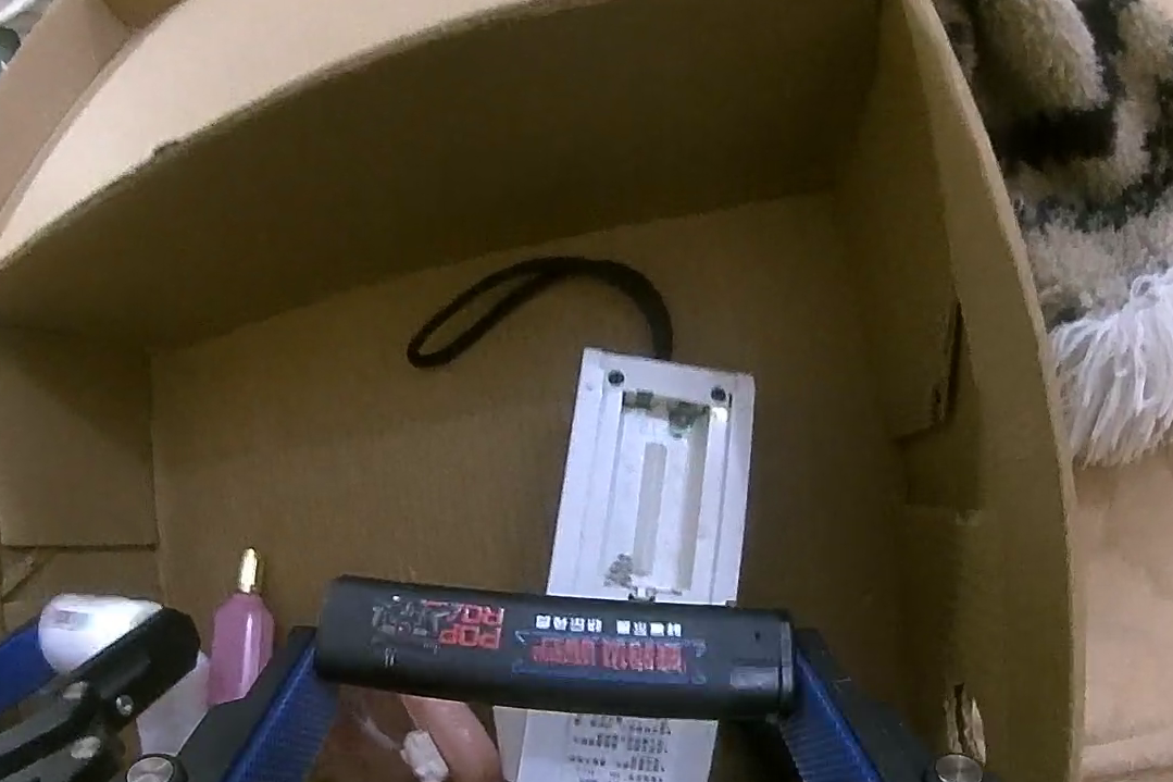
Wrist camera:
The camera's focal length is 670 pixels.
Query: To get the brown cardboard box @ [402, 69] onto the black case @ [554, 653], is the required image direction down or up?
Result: Down
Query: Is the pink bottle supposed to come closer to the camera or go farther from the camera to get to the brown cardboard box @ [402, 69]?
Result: Closer
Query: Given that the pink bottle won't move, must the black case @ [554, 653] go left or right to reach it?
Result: Left
